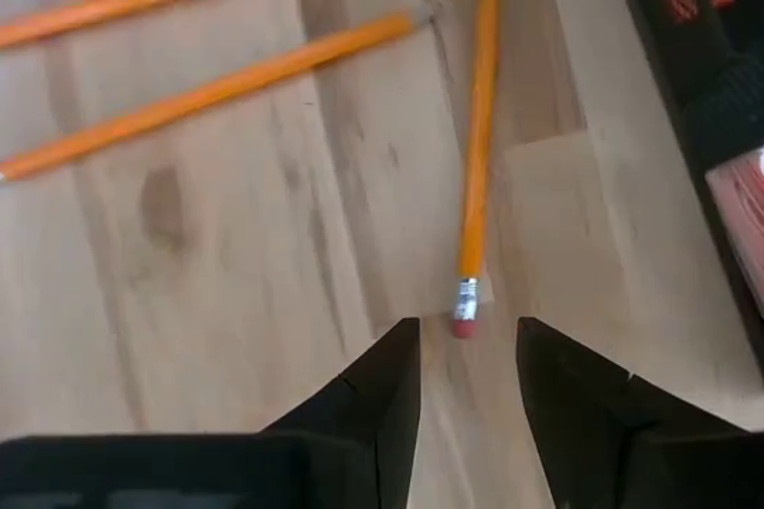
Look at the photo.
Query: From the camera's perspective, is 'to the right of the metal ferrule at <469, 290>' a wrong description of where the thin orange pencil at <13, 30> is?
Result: Yes
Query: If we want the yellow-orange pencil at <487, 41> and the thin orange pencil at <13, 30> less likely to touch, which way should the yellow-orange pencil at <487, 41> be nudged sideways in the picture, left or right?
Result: Right
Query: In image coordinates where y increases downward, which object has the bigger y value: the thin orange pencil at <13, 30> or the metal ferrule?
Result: The metal ferrule
